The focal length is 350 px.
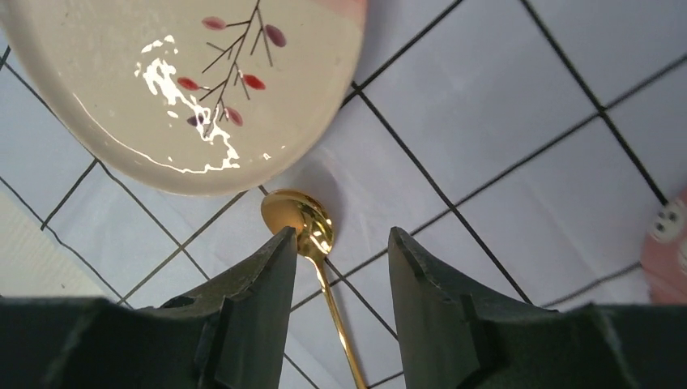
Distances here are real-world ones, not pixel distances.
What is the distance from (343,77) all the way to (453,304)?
0.130 m

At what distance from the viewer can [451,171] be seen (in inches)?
7.35

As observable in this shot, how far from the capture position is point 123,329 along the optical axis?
0.124 ft

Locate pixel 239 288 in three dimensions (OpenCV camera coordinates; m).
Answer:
(-0.025, 0.022, 0.081)

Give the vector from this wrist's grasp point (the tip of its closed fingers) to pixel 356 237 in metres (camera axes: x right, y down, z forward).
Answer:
(0.007, 0.009, 0.063)

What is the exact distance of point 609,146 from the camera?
0.546 feet

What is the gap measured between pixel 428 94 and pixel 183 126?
0.460 ft

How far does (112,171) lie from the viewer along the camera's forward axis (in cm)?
23.5

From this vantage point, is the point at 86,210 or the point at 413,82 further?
the point at 86,210

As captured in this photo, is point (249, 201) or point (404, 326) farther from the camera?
point (249, 201)

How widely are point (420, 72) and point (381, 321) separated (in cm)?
15.5

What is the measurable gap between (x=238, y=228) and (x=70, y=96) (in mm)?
130

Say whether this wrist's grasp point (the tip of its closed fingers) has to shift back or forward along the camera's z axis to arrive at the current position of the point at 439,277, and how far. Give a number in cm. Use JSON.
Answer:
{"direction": "back", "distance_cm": 5.9}

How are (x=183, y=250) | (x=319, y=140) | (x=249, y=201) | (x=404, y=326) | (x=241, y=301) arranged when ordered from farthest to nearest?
(x=183, y=250) → (x=249, y=201) → (x=319, y=140) → (x=404, y=326) → (x=241, y=301)

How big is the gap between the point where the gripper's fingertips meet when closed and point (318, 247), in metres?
0.066

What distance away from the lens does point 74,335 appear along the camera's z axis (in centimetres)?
3.1

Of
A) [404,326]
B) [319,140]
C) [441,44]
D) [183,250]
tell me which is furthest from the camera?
[183,250]

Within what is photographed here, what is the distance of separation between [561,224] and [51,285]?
1.248 ft

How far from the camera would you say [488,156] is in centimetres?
18.0

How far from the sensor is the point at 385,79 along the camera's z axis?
0.178 m

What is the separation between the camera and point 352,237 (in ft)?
0.698

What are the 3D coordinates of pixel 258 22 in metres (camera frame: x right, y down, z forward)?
(-0.044, -0.087, 0.175)

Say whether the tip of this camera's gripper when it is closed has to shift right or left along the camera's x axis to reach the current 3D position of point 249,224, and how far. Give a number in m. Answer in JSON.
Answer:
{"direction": "left", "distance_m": 0.061}

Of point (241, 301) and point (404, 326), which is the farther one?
point (404, 326)

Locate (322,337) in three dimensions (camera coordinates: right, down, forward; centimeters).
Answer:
(-1.7, 10.0, 24.5)

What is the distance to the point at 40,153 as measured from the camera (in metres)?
0.243

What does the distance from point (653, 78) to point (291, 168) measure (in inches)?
7.11
